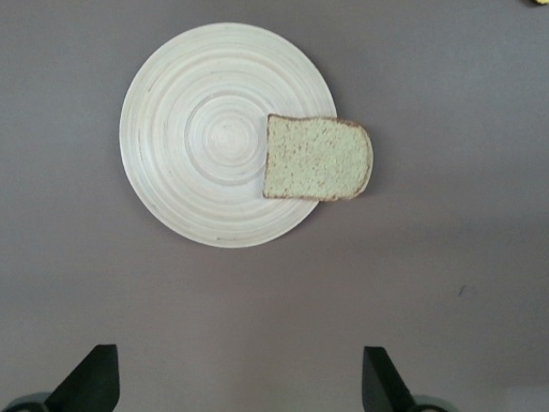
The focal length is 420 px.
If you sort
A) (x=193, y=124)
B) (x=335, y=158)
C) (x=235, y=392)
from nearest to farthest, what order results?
(x=335, y=158) < (x=193, y=124) < (x=235, y=392)

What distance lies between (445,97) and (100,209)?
1.753 feet

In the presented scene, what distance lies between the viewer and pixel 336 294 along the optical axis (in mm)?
646

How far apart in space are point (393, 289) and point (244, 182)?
0.283 meters

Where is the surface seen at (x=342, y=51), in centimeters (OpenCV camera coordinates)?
(9.6, -21.6, 58.7)

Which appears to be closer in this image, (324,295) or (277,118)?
(277,118)

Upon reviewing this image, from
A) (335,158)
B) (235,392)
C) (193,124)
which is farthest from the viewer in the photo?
(235,392)

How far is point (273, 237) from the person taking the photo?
1.963ft

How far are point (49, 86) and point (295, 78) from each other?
0.357 metres

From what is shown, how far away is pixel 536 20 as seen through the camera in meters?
0.573

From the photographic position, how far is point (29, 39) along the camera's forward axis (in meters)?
0.585

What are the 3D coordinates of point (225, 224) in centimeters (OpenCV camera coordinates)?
(-7.2, 2.7, 60.6)

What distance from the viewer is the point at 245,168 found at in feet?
1.974

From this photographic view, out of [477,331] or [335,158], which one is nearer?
[335,158]

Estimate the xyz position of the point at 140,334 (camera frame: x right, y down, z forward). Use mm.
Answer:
(-216, 208, 660)

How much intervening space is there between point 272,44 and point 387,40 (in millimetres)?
164

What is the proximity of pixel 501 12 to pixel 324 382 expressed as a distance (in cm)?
60.5

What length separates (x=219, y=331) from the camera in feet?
2.159

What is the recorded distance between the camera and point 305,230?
0.632 metres

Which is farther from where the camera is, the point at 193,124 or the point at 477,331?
the point at 477,331

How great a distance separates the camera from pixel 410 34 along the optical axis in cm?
58.0

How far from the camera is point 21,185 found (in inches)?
24.44

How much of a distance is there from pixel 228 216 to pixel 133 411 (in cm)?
38.1
